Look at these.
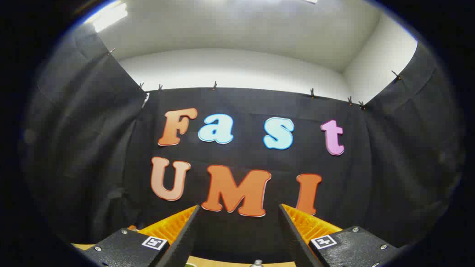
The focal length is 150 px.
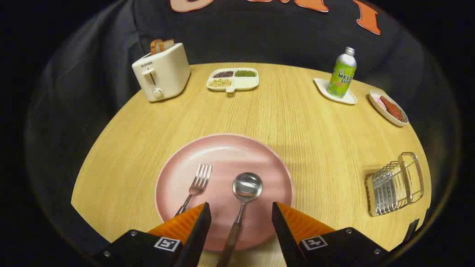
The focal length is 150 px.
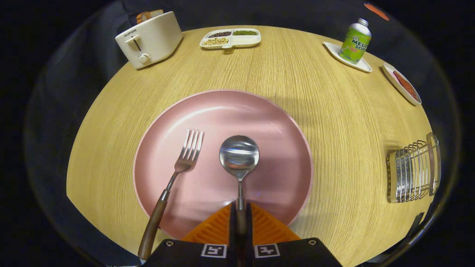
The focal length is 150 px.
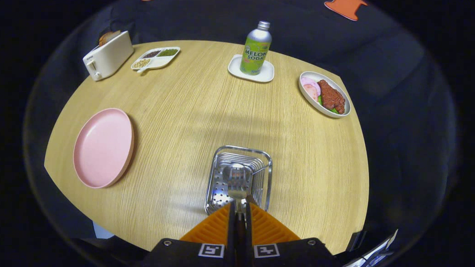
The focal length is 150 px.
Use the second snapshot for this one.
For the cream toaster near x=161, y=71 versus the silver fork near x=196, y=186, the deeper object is the cream toaster.
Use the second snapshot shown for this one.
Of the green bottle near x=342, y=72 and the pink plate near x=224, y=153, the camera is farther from the green bottle.
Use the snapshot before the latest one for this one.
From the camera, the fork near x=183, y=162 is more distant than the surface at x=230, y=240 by 9.8 centimetres.
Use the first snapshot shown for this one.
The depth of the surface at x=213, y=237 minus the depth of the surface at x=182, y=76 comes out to -88.9 centimetres.
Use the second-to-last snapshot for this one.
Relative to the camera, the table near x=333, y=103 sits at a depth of 21.6 centimetres.
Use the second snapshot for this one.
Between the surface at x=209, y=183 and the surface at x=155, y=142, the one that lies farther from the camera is the surface at x=155, y=142.
